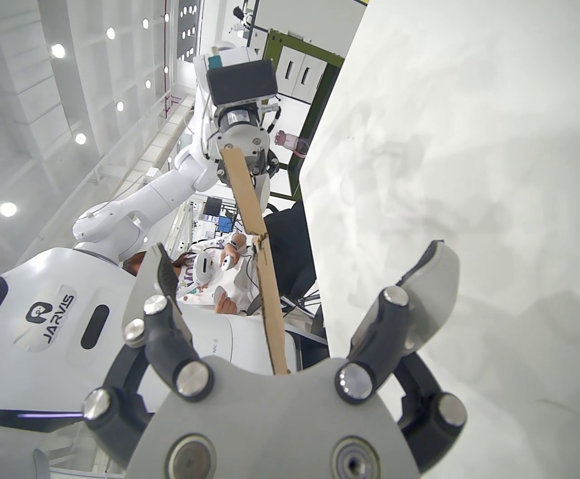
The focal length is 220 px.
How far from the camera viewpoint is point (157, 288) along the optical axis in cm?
8.7

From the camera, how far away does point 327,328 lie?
0.42m

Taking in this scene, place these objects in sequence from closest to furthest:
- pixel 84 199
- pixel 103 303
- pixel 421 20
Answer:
pixel 421 20, pixel 103 303, pixel 84 199

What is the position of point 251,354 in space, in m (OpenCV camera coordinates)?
(-0.085, 0.292, 0.479)

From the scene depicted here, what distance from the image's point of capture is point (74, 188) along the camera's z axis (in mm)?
3920

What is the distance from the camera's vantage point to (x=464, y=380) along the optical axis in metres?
0.17

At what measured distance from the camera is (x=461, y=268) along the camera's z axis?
191 millimetres

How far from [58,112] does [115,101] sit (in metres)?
1.24

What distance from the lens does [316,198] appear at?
0.56 metres

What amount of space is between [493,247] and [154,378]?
0.52 m

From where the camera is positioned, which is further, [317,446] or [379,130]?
[379,130]

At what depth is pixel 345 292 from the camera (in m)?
0.38

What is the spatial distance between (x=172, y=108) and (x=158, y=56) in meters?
1.21

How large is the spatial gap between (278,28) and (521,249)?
156.1 centimetres

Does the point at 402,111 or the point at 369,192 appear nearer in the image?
the point at 402,111

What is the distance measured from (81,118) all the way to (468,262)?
5.83 meters

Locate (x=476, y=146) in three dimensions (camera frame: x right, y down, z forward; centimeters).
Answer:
(17.6, -7.3, 19.2)

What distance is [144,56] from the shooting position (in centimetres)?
463.2

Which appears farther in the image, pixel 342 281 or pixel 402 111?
pixel 342 281

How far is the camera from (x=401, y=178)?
0.28 metres

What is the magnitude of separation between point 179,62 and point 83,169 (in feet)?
11.43

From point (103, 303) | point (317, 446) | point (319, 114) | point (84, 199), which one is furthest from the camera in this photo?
point (84, 199)

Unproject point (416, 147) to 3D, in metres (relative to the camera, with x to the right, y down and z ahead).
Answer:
(0.160, -0.098, 0.266)
